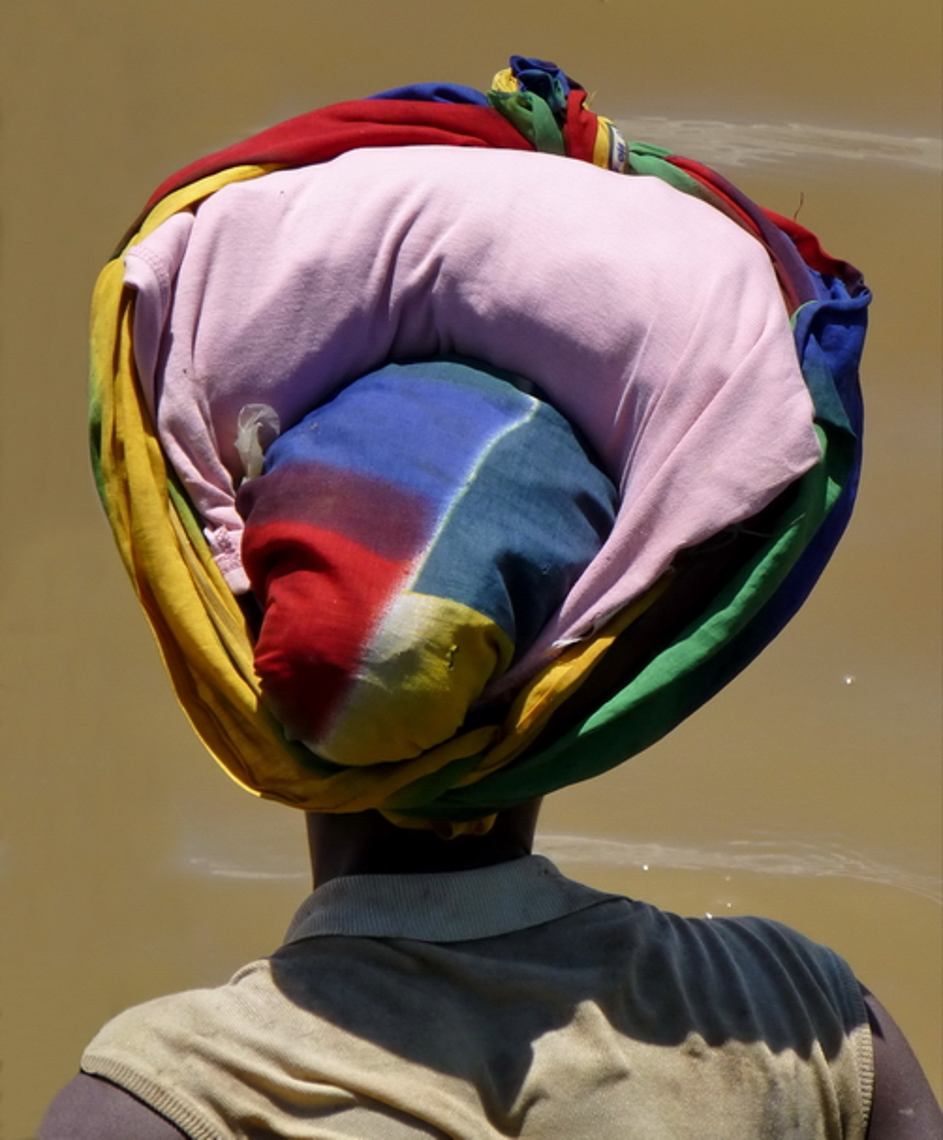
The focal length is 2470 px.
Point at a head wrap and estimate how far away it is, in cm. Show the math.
Location: (662, 536)
Endpoints: (92, 395), (853, 479)
Size in the image = sqrt((853 - 92)^2 + (479 - 395)^2) = 766 px
True size ≈ 39.3 cm
Depth = focal length * true size / size in the image = 2470 * 39.3 / 766 = 126.7 cm
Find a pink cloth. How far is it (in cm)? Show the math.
Location: (493, 299)
Endpoints: (126, 271), (803, 389)
Size in the image = sqrt((803 - 126)^2 + (389 - 271)^2) = 687 px
True size ≈ 35.4 cm
Depth = focal length * true size / size in the image = 2470 * 35.4 / 687 = 127.3 cm
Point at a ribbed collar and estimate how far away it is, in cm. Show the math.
Location: (444, 904)
Endpoints: (293, 919), (617, 896)
Size in the image = sqrt((617 - 293)^2 + (919 - 896)^2) = 325 px
True size ≈ 16.8 cm
Depth = focal length * true size / size in the image = 2470 * 16.8 / 325 = 127.7 cm
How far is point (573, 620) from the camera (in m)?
1.25
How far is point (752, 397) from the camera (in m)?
1.25
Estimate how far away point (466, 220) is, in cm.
128.1
